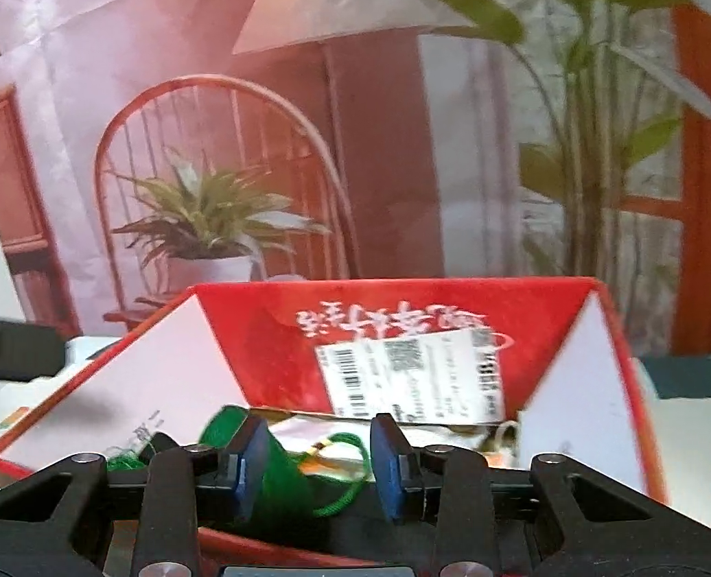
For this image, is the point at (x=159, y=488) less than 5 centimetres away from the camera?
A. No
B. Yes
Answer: A
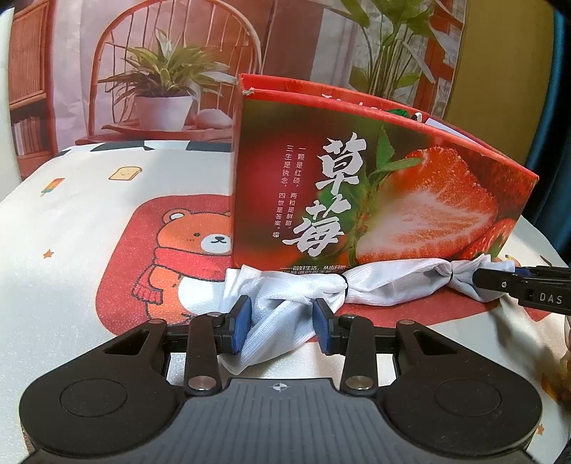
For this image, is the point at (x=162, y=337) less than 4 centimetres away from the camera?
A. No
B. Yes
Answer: A
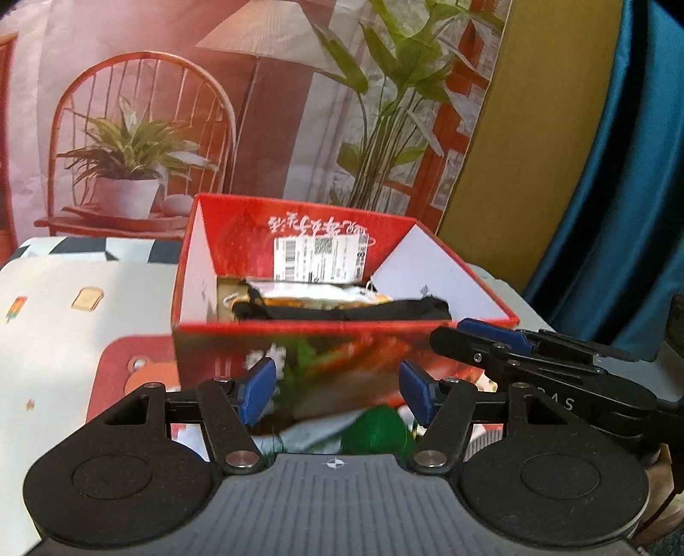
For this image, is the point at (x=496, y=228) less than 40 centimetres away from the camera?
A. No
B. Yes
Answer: A
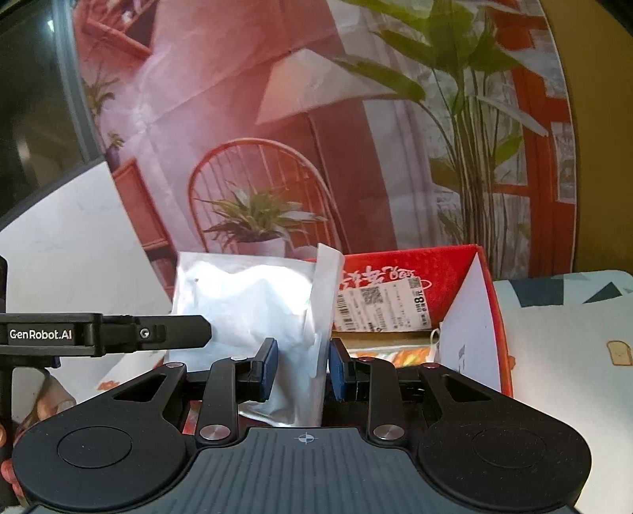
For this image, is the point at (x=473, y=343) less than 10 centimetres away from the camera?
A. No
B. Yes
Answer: A
